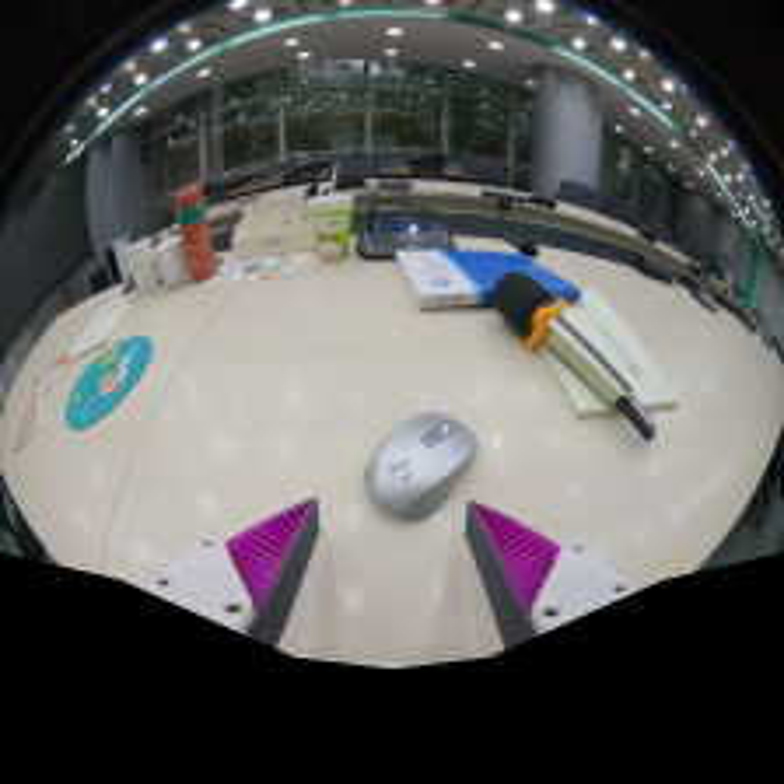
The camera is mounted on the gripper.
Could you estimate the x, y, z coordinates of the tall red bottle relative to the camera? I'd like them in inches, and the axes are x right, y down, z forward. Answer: (-16.4, -14.8, 17.1)
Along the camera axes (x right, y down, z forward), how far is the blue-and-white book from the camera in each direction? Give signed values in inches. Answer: (2.8, -6.9, 17.7)
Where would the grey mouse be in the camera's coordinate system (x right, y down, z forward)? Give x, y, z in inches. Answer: (0.6, 2.1, 8.1)
